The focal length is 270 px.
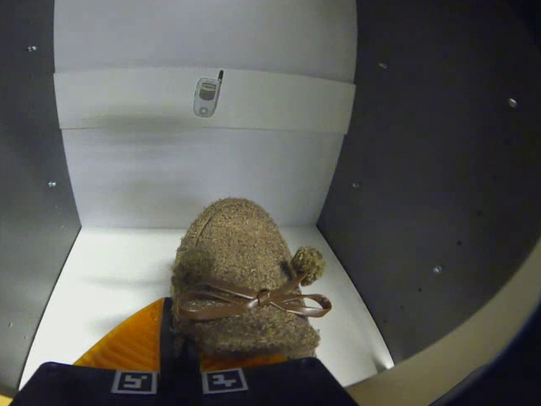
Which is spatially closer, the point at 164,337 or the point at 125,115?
the point at 164,337

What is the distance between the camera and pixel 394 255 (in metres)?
0.257

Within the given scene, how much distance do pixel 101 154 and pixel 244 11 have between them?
0.243m

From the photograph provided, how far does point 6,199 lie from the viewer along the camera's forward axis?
0.134 m

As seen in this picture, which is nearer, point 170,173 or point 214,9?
point 214,9

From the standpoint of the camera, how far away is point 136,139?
26.4 centimetres

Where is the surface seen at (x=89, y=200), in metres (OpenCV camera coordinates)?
(-0.228, 0.000, 0.294)

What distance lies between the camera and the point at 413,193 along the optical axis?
0.762 feet

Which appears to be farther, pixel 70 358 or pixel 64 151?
pixel 64 151

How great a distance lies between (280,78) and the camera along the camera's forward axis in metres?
0.268

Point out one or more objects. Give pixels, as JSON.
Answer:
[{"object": "fuzzy brown slipper", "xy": [244, 281]}]

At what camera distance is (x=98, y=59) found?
0.642ft

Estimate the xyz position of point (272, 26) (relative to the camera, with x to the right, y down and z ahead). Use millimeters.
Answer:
(19, -204, 229)

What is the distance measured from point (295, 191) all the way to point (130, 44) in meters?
0.285

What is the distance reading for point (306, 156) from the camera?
33.8 centimetres

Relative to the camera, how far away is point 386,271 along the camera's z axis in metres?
0.266

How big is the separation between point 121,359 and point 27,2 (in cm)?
29.9

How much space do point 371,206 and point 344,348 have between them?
173 mm
